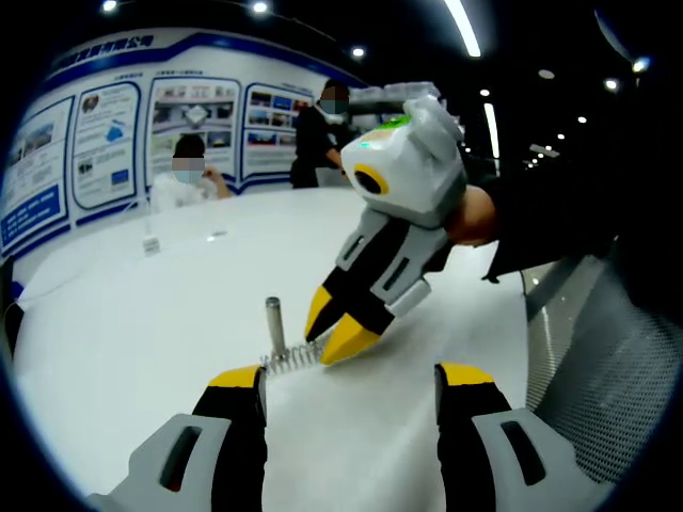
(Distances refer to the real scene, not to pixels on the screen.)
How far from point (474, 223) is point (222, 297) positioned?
0.278 metres

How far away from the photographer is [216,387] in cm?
6.9

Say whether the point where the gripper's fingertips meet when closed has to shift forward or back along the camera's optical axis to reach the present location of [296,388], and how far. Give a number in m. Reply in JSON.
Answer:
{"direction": "forward", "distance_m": 0.034}

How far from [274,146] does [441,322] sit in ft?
8.277

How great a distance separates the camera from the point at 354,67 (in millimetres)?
2481

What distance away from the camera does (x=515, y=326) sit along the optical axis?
0.722 feet

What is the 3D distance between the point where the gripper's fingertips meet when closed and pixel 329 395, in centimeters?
5.4

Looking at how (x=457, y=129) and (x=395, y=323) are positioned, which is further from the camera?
(x=395, y=323)

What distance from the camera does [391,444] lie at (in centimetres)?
11.0

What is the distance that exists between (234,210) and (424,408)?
0.774 m

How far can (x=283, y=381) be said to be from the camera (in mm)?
154

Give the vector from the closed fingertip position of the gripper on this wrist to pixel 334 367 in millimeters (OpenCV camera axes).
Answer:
(-13, 29, 58)

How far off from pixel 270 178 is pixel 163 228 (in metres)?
2.012

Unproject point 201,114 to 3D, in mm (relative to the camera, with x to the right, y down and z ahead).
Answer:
(-1313, -1338, 1408)

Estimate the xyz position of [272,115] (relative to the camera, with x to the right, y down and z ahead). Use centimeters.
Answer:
(-79.5, -158.8, 198.9)

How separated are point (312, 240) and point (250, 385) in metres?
0.389

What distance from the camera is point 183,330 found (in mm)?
183

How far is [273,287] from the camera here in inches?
11.01

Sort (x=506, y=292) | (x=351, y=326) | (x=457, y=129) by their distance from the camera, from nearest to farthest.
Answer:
(x=457, y=129) < (x=351, y=326) < (x=506, y=292)

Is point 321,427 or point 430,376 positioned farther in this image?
point 430,376

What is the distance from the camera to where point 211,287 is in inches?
10.33

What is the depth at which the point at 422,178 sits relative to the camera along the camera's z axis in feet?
0.396

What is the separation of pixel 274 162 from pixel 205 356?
8.192 ft

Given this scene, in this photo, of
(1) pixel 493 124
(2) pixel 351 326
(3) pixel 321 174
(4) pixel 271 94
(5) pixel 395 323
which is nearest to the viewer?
(2) pixel 351 326

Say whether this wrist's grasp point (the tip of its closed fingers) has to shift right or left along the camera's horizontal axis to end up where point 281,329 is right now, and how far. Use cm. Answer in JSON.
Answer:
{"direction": "left", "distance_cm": 5.3}

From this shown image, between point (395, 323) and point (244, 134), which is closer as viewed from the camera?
point (395, 323)

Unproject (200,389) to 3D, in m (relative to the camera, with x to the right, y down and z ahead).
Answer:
(-0.114, 0.100, 0.128)
